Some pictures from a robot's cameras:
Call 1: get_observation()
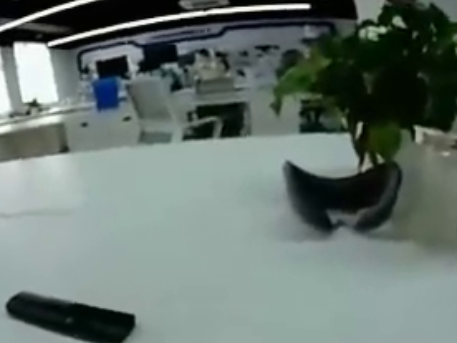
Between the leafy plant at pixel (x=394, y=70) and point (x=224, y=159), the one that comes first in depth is the leafy plant at pixel (x=394, y=70).
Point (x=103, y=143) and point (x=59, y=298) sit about 2538mm from each other.
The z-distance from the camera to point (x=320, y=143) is 976mm.
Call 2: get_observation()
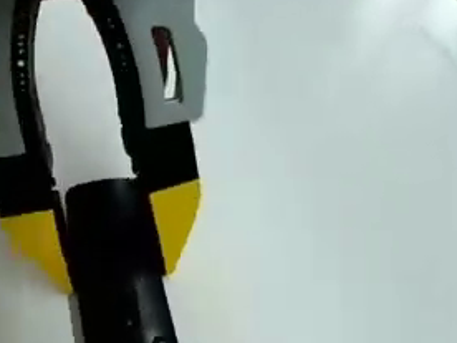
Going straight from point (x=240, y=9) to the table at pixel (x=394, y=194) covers 237mm.
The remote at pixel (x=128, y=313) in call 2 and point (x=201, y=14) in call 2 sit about 287mm from each other.
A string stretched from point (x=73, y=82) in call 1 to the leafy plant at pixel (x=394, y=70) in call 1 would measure 4746mm.
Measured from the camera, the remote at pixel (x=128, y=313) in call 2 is 131mm away.
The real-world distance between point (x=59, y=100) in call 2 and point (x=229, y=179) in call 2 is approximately 127mm.
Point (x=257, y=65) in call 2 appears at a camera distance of 279mm.
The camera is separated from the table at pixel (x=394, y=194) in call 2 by 226mm.
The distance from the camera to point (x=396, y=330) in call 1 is 278mm.
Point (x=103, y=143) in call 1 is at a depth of 2689mm.
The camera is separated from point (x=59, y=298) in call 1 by 318mm.
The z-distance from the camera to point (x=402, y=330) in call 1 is 277mm.
